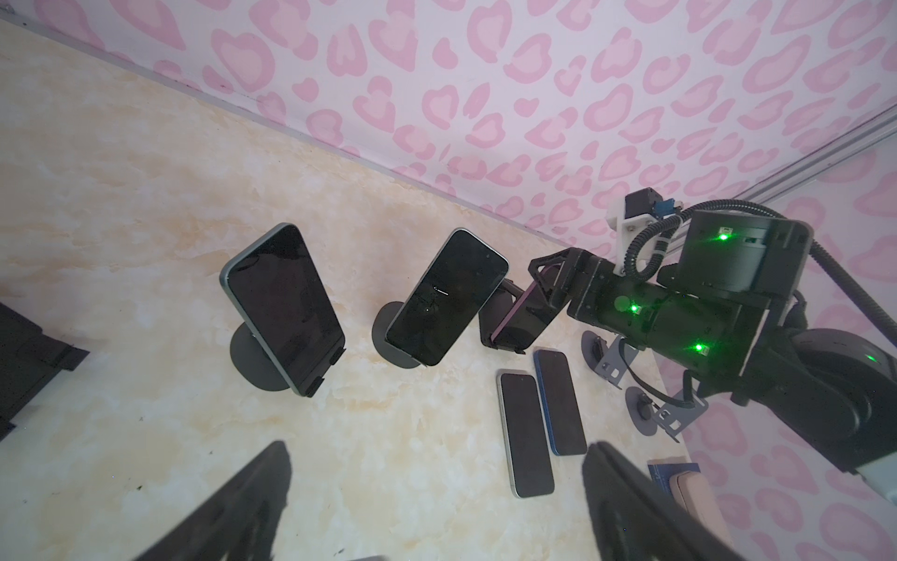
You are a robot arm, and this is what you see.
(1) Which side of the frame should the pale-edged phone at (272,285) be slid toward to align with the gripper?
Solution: right
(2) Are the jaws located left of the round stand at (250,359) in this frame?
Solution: Nope.
